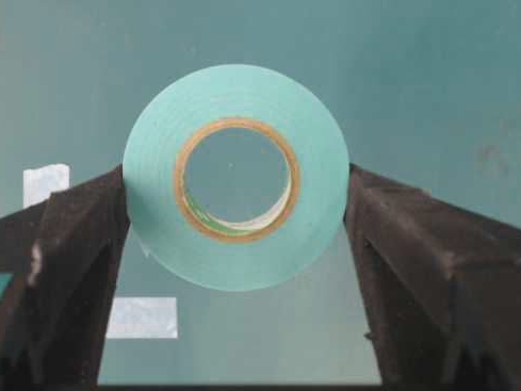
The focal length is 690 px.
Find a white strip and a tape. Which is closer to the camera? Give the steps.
White strip: at (137, 318), depth: about 29.4 cm
Tape: at (218, 254), depth: about 16.3 cm
Depths: 16.3 < 29.4
Closer: tape
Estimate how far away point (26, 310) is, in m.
0.092
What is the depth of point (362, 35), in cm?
28.2
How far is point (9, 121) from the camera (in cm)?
27.7
